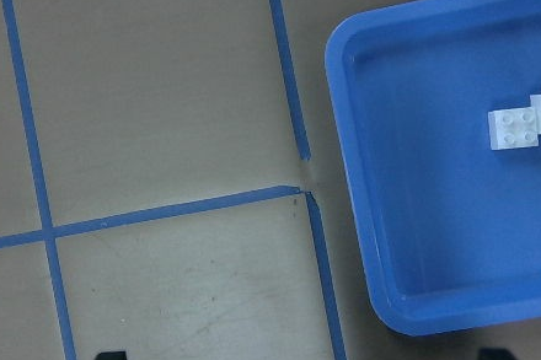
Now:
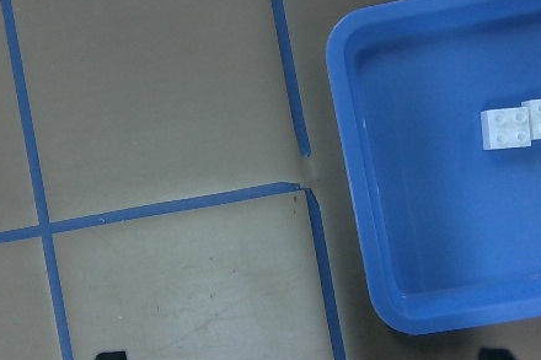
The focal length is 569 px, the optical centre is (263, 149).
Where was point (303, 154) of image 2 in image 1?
[303, 157]
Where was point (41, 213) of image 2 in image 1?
[44, 217]
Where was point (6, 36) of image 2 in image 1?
[9, 43]
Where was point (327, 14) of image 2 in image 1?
[326, 18]
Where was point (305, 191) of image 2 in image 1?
[305, 194]
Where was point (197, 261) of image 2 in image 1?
[198, 264]
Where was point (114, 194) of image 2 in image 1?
[117, 198]
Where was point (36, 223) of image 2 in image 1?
[39, 227]
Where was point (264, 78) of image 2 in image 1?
[264, 82]
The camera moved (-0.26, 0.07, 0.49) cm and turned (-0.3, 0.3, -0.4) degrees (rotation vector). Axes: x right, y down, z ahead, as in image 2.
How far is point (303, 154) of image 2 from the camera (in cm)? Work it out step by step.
Match in image 1: (303, 157)
Lens distortion: small
With the camera's turn undone = (303, 157) rotated by (0.3, -0.3, 0.4) degrees = (300, 154)
Disparity in x = 300 - 303 = -3 px, too small to triangulate
Depth by eye ≈ 49.5 cm
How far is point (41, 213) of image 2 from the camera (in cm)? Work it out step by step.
Match in image 1: (44, 217)
Lens distortion: small
With the camera's turn undone = (44, 217) rotated by (0.3, -0.3, 0.4) degrees = (40, 213)
Disparity in x = 40 - 41 = -1 px, too small to triangulate
Depth by eye ≈ 51.6 cm
